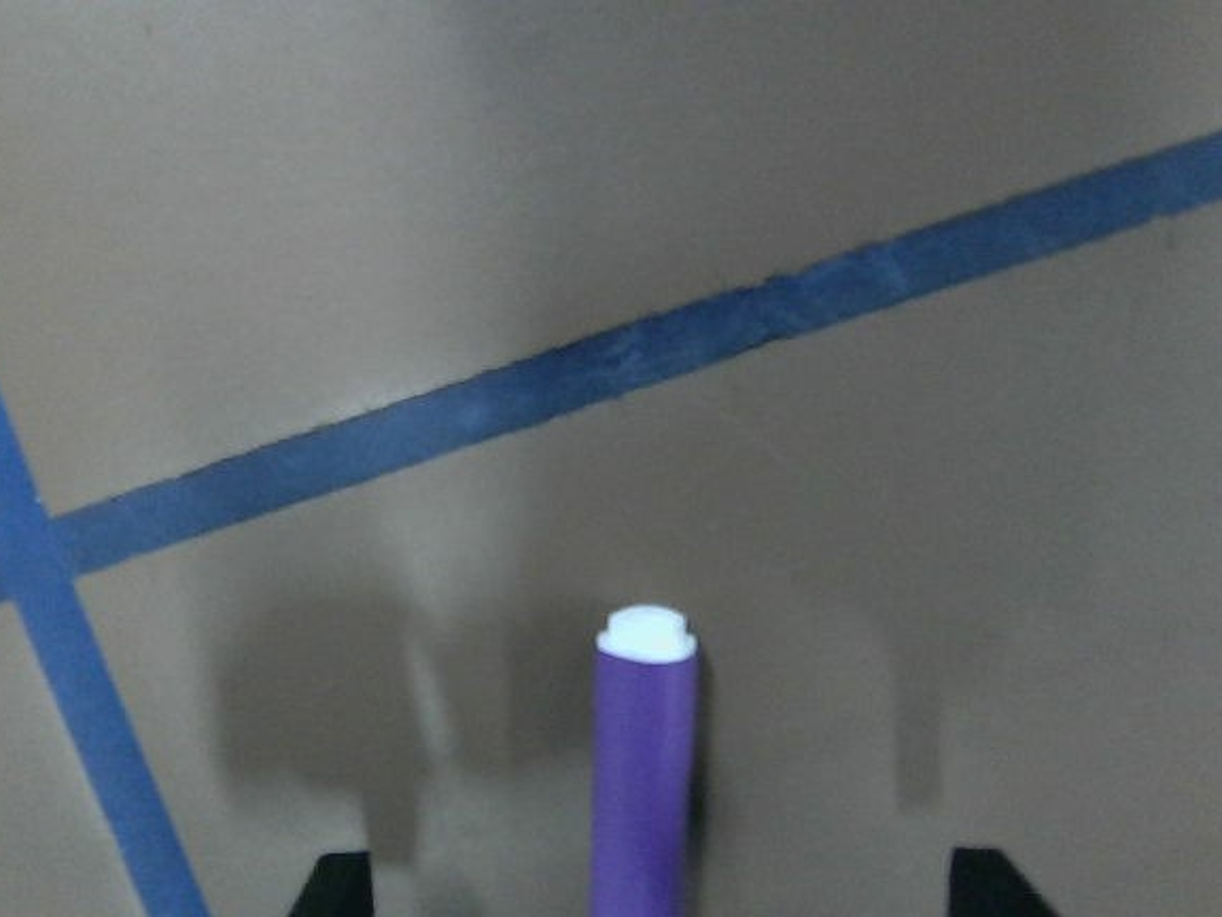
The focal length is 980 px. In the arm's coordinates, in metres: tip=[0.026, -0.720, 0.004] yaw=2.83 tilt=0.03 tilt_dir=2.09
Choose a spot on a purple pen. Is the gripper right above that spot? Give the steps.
Purple pen: pixel (648, 648)
Going straight down, the gripper lands at: (664, 866)
Error right in the picture ≈ -0.003 m
Error up in the picture ≈ 0.038 m
Picture right, in the arm's axes = (cos(yaw), sin(yaw)) = (cos(2.83), sin(2.83)) = (-0.952, 0.307)
Picture up, in the arm's axes = (-sin(yaw), cos(yaw)) = (-0.307, -0.952)
Move = error right · picture right + error up · picture up = -0.003 · (-0.952, 0.307) + 0.038 · (-0.307, -0.952) = (-0.009, -0.037) m
New position = tip + move = (0.026, -0.720) + (-0.009, -0.037) = (0.017, -0.757) m
Length of the move = √((-0.009)² + (-0.037)²) = 0.038 m
Lined up (within 0.02 m)? 0.038 ≥ 0.02, so no
